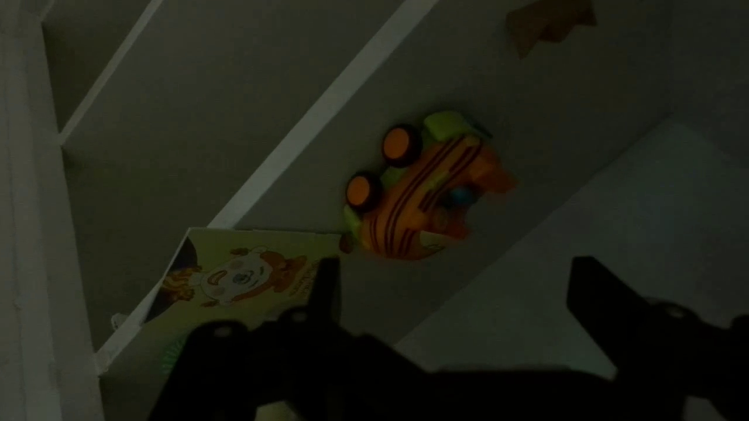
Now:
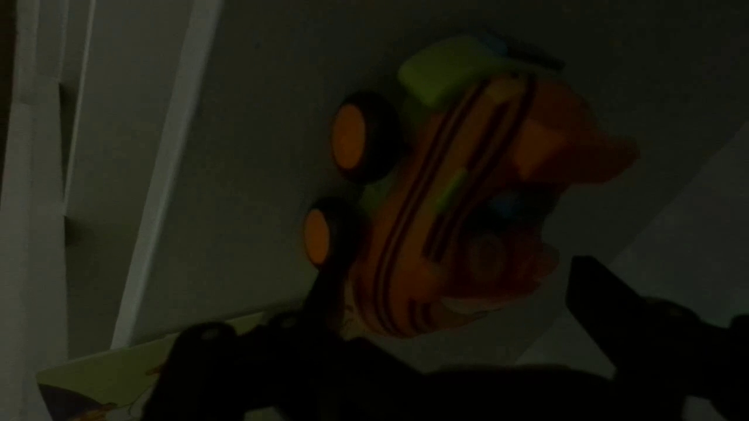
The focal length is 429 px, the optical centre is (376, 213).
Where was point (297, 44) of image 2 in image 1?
[388, 97]
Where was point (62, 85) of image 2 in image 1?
[44, 24]
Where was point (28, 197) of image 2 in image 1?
[24, 120]
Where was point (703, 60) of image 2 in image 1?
[552, 152]
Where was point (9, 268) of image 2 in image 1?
[9, 177]
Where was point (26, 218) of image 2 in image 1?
[25, 139]
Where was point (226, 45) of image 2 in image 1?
[363, 90]
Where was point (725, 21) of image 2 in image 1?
[565, 135]
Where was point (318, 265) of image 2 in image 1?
[354, 207]
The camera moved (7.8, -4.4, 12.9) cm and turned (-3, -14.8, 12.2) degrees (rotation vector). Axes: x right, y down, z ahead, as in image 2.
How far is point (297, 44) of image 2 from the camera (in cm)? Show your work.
In image 1: (388, 97)
Lens distortion: small
Corrected for the turn = (388, 97) rotated by (3, 14.8, -12.2) degrees = (473, 56)
Parallax in x = 473 − 297 = 176 px
Pixels from centre = 473 − 376 = 97 px
Depth = (focal length × move right − pixels from centre × move ahead) ÷ parallax = (429 × 7.8 − 97 × 12.9) ÷ 176 = (3346.2 − 1251.3) ÷ 176 = 2094.9 ÷ 176 = 11.9 cm
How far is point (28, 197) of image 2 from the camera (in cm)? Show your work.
In image 1: (24, 120)
Lens distortion: small
Corrected for the turn = (24, 120) rotated by (3, 14.8, -12.2) degrees = (166, 168)
Parallax in x = 166 − 28 = 138 px
Pixels from centre = 166 − 376 = -210 px
Depth = (focal length × move right − pixels from centre × move ahead) ÷ parallax = (429 × 7.8 − (-210) × 12.9) ÷ 138 = (3346.2 − (-2709)) ÷ 138 = 6055.2 ÷ 138 = 43.9 cm
